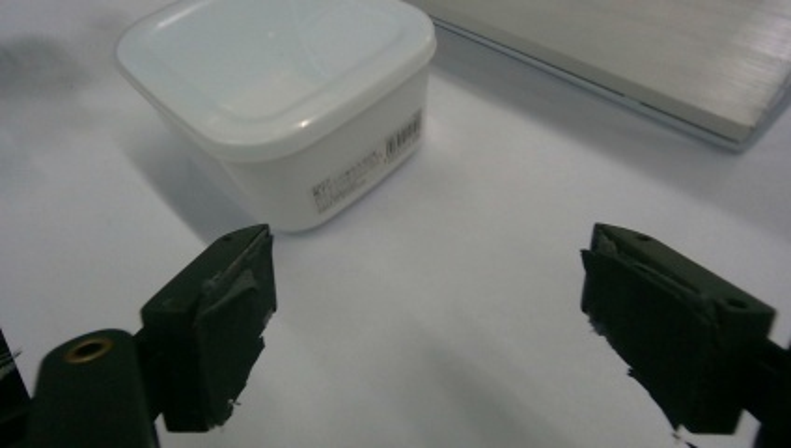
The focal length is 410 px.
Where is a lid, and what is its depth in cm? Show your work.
Position in the image: (198, 55)
Endpoints: (129, 80), (405, 80)
Apparent size = 405 - 129 = 276 px
Real size ≈ 11.4 cm
Distance = focal length * real size / apparent size = 410 * 11.4 / 276 = 16.9 cm
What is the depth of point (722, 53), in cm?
23.2
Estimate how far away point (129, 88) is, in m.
0.27
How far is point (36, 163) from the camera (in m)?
0.23
